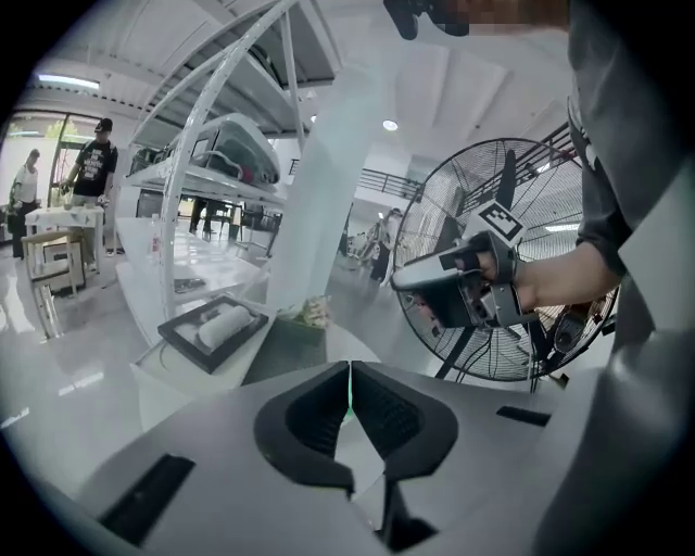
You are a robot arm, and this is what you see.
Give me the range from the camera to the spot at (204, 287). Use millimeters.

It's roughly 530 millimeters from the lens.

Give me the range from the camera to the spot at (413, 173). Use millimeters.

It's roughly 4640 millimeters from the lens.

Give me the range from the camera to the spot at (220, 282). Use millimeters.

It's roughly 616 millimeters from the lens.

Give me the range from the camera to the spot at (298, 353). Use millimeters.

It's roughly 337 millimeters from the lens.

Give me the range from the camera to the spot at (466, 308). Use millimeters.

It's roughly 204 millimeters from the lens.

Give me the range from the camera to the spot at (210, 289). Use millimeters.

It's roughly 538 millimeters from the lens.

